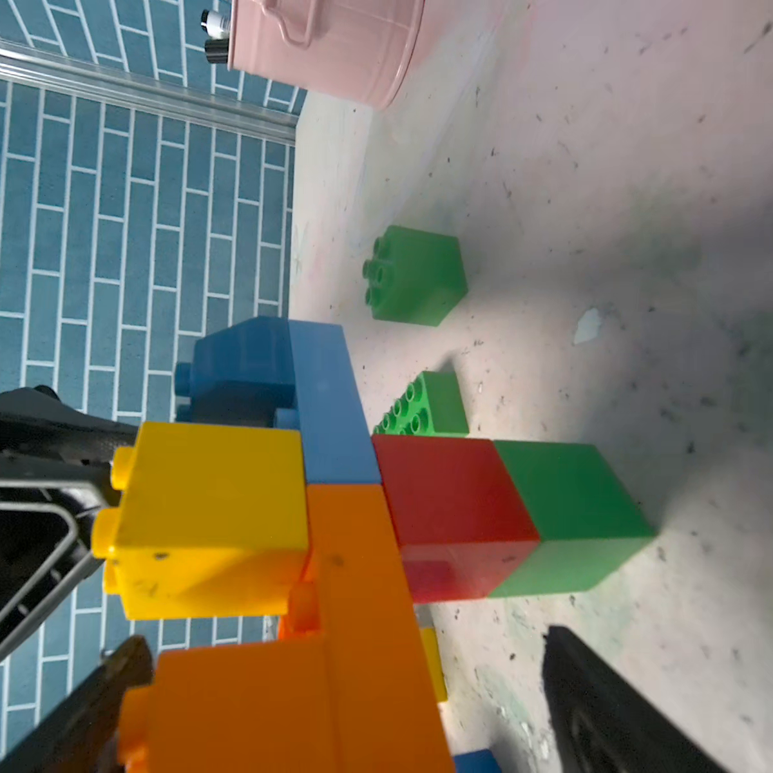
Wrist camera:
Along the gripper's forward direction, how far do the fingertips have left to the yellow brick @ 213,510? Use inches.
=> 0.4 in
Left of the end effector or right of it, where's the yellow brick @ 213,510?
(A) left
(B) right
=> A
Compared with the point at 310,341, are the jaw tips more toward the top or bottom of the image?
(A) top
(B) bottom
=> B
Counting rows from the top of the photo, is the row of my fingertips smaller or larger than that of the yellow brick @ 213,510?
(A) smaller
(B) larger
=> B
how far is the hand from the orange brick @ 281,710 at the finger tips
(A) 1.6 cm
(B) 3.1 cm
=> B
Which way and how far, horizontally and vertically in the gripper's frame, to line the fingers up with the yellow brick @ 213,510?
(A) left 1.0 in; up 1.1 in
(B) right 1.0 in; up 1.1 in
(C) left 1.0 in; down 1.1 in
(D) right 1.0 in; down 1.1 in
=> A
